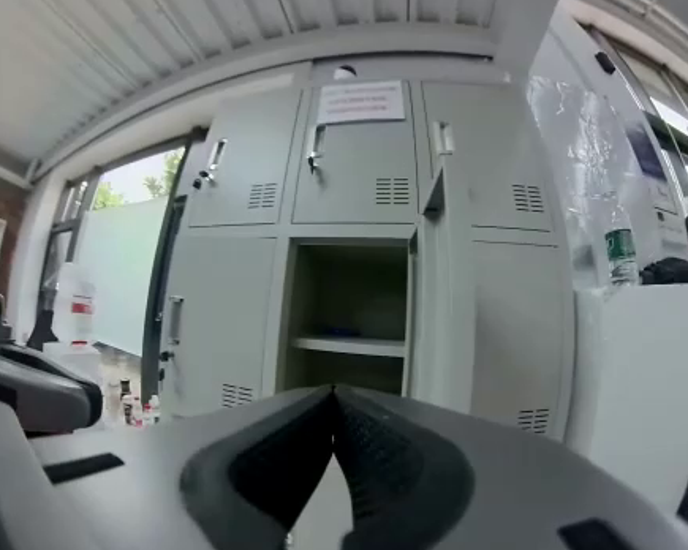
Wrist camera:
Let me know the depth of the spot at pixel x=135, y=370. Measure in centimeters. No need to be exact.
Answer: 132 centimeters or so.
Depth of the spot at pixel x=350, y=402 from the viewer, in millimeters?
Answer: Close to 96 millimeters.
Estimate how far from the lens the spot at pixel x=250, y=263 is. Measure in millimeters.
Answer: I'd say 479 millimeters.
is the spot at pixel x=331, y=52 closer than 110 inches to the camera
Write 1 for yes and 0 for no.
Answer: 1
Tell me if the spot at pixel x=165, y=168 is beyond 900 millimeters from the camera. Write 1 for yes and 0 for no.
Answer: 1
